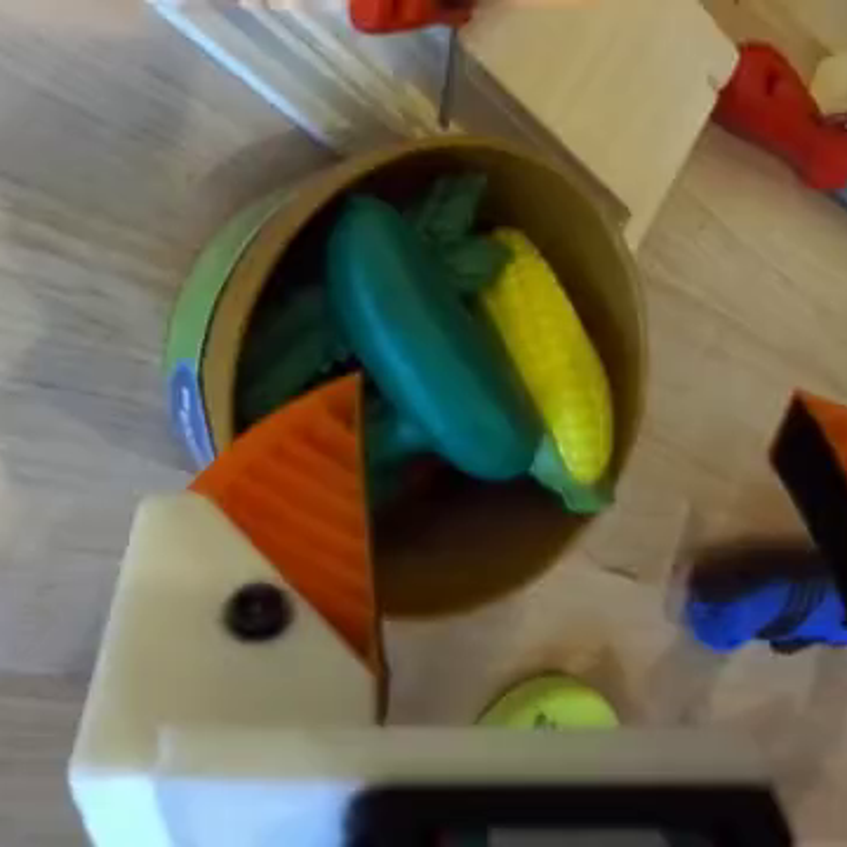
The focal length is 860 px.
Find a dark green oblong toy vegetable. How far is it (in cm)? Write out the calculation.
Pixel: (434, 356)
Opposite edges: (335, 224), (520, 473)
Size in the image = √((520 − 335)² + (473 − 224)²) = 310 px
Physical size ≈ 8.9 cm
Depth = focal length × physical size ÷ size in the image = 860 × 8.9 ÷ 310 = 24.7 cm
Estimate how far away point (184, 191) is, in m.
0.297
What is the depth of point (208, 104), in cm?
29.8
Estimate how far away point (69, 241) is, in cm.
28.1
